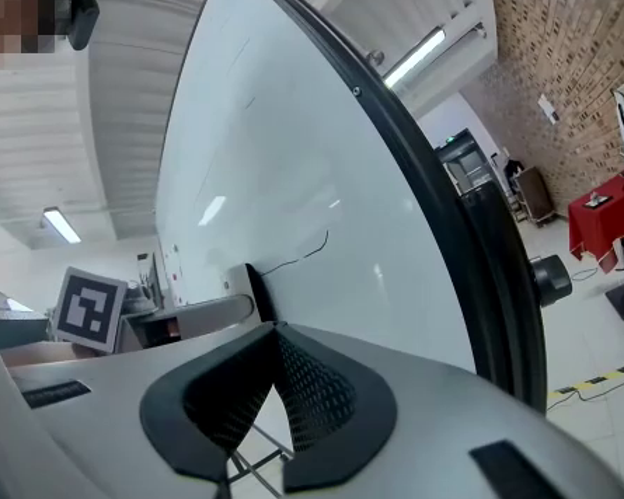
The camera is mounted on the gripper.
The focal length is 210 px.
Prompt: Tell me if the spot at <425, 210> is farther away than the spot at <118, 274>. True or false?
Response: false

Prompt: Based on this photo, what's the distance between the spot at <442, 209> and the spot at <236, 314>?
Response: ~8 inches

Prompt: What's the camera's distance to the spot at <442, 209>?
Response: ~5 inches

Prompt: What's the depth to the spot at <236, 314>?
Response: ~8 inches

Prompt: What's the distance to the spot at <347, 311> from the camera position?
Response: ~7 inches

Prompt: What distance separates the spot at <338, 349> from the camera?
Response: ~4 inches

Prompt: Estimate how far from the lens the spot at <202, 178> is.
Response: ~14 inches

